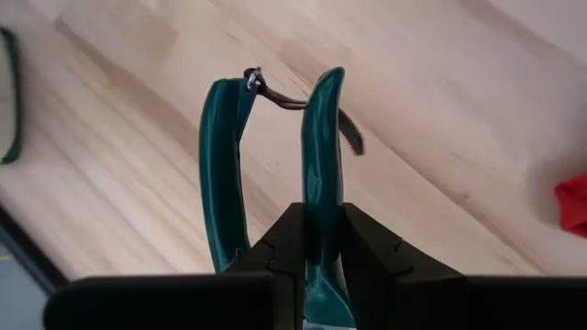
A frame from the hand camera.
Camera distance of the surface at (156, 126)? Reply in plain English. From the lens, the surface at (156, 126) is about 32.8 centimetres away.
Tell me how far into the scene the surface at (524, 241) sits, measured from the camera. Reply in plain English. In this image, the depth of the surface at (524, 241) is roughly 24.3 centimetres.
Determine whether the surface at (33, 57) or the surface at (180, 37) is closer to the camera. Reply in plain English. Between the surface at (180, 37) and the surface at (33, 57), the nearer to the camera turns out to be the surface at (180, 37).
In this picture, how far from the camera is the surface at (282, 33)? Reply in plain English. The range from the camera to the surface at (282, 33) is 28.3 centimetres.
